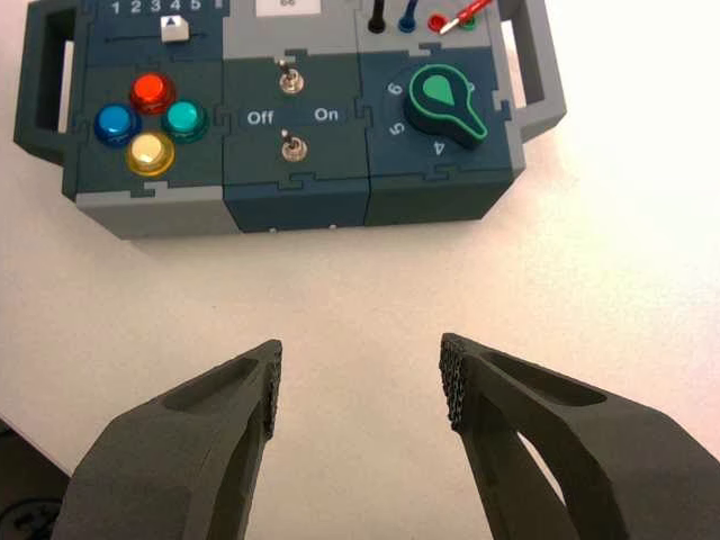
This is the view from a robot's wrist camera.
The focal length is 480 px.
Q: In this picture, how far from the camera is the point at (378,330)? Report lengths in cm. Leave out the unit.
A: 39.2
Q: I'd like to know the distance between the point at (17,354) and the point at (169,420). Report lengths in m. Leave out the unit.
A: 0.379
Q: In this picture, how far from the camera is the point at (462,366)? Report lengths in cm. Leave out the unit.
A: 12.3
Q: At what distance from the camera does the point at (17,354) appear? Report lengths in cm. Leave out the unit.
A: 36.9
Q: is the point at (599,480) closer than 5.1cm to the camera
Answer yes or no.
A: No.
